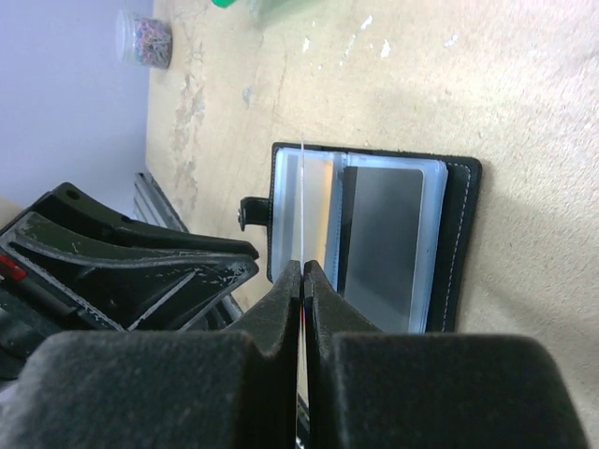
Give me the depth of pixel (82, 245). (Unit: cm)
19 cm.
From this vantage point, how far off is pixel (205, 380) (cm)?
3 cm or so.
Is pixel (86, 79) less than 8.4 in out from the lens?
No
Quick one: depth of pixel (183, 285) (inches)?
8 in from the camera.
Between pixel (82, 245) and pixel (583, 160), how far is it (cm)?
22 cm or so.
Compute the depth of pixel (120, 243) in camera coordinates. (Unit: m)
Estimated at 0.21 m.
